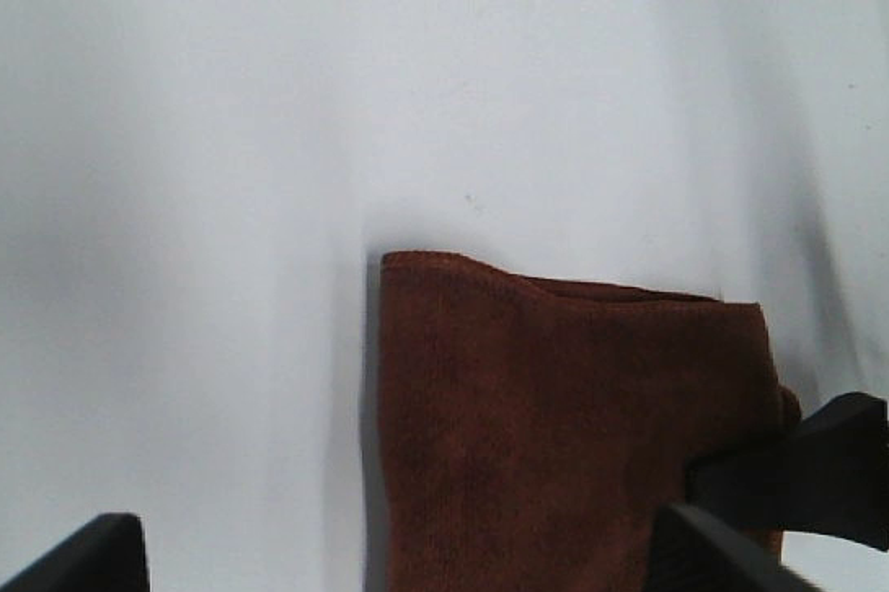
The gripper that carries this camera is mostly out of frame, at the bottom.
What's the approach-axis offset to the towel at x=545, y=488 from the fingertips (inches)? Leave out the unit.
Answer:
5.1
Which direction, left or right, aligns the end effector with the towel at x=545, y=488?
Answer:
right
